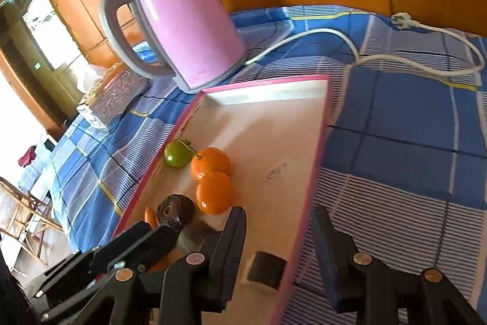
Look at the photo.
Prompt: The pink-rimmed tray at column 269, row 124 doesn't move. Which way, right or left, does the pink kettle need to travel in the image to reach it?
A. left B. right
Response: B

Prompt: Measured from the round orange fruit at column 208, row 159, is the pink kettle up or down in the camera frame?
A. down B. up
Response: B

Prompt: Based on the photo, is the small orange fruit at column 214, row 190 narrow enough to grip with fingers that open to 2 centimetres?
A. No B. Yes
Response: A

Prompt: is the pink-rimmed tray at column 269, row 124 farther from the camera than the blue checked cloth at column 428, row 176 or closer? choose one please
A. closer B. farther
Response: B

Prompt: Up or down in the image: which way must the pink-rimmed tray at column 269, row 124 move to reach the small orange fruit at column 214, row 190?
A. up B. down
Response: B

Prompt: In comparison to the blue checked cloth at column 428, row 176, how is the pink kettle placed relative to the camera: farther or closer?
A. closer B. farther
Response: B

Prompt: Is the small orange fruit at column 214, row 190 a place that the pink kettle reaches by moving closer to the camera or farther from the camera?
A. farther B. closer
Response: B

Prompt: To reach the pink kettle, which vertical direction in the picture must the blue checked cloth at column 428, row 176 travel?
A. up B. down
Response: A

